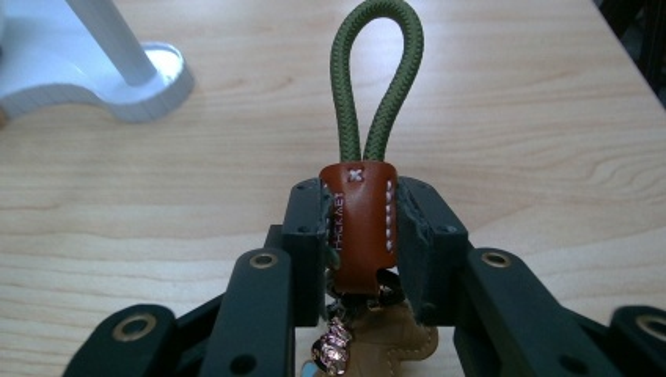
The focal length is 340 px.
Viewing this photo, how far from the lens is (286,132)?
20.1 centimetres

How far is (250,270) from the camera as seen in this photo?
2.63 inches

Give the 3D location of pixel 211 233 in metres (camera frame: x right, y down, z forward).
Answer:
(-0.060, 0.022, 0.169)

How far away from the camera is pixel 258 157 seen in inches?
7.57

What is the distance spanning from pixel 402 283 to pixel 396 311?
0.012 m

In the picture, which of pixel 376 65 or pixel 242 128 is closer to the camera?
pixel 242 128

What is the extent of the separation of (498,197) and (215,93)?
180mm

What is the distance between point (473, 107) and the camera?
202 millimetres

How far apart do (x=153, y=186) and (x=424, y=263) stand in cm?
16.3

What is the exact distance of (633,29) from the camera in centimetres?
117.7

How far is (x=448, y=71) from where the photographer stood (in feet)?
0.723

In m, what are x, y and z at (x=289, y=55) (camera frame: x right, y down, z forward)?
(-0.030, -0.093, 0.239)

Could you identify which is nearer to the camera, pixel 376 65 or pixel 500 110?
pixel 500 110

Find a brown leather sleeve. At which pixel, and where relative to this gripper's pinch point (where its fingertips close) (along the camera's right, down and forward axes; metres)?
(362, 228), offset (-0.001, 0.004, -0.020)

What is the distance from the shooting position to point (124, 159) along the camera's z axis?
0.198m

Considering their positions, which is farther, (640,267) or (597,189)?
(597,189)

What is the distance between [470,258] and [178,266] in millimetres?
137

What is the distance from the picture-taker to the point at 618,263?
14.8 cm
